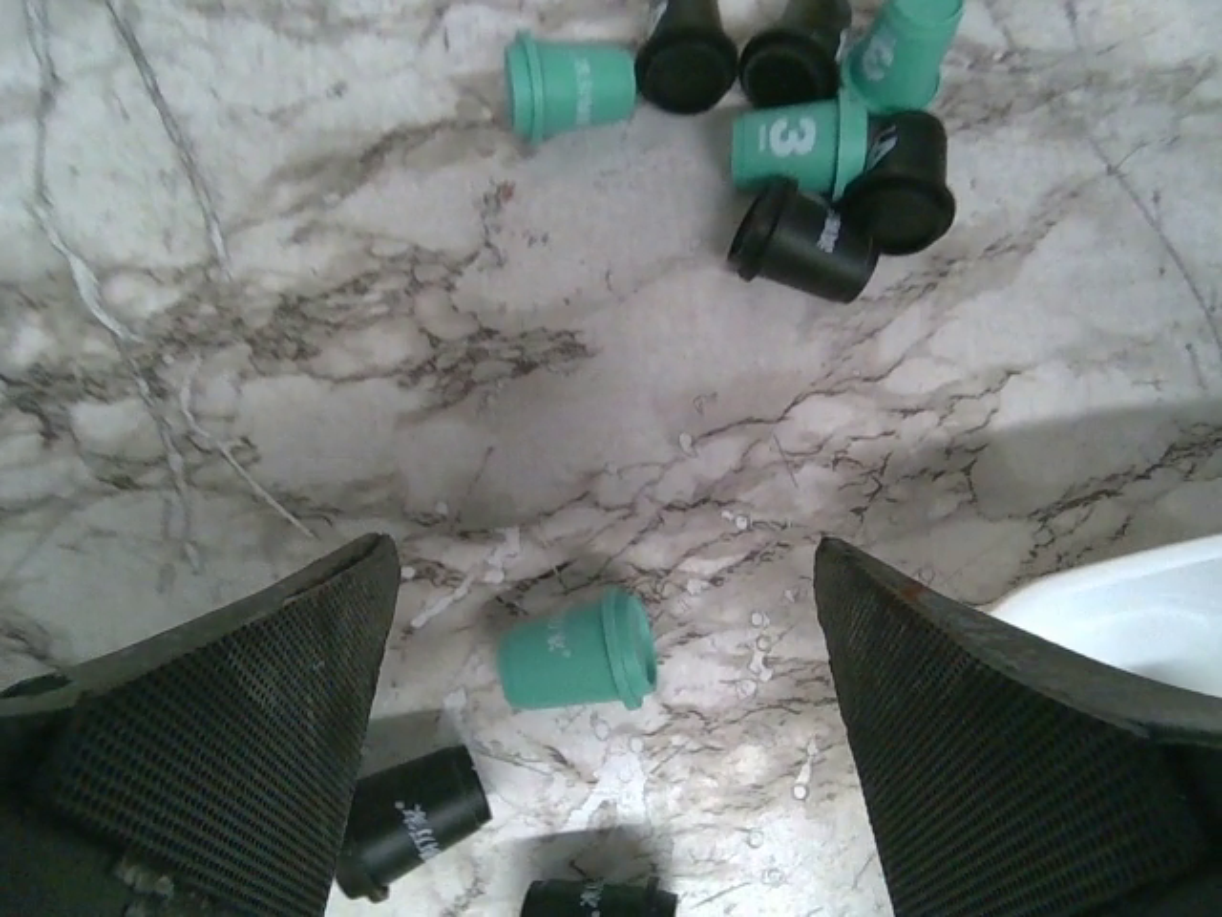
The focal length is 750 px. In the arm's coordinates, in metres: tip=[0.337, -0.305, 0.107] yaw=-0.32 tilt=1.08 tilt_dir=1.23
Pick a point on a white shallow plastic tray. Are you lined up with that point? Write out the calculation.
White shallow plastic tray: pixel (1138, 612)
Spot straight below the gripper: (583, 577)
Gap right in the picture ≈ 0.186 m
Gap up in the picture ≈ -0.012 m
Picture right, in the arm's axes = (cos(yaw), sin(yaw)) = (cos(-0.32), sin(-0.32)) = (0.949, -0.315)
Picture up, in the arm's axes = (-sin(yaw), cos(yaw)) = (0.315, 0.949)
Move = gap right × picture right + gap up × picture up = 0.186 × (0.949, -0.315) + (-0.012) × (0.315, 0.949) = (0.173, -0.070) m
Goal = tip + move = (0.337, -0.305) + (0.173, -0.070) = (0.510, -0.375) m
Distance to move = √(0.173² + (-0.070)²) = 0.187 m
Lined up (within 0.02 m)? 0.187 ≥ 0.02, so no
